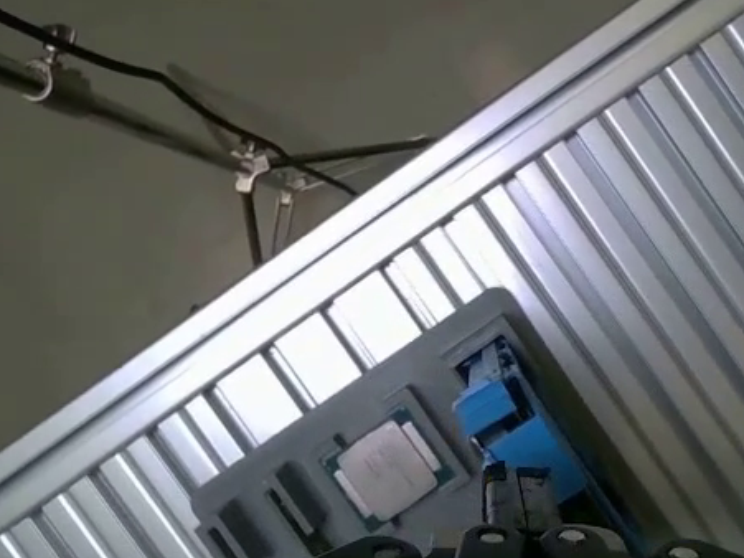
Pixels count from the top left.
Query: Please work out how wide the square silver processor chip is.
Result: ~4.7 cm
